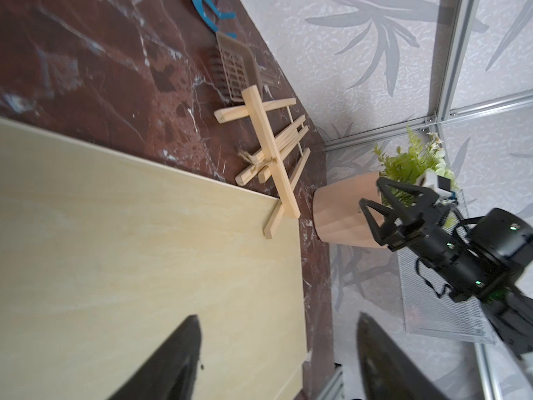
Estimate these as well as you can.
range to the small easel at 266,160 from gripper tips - 12.4 inches
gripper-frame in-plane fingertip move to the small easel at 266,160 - 0.7 inches left, 1.3 inches down
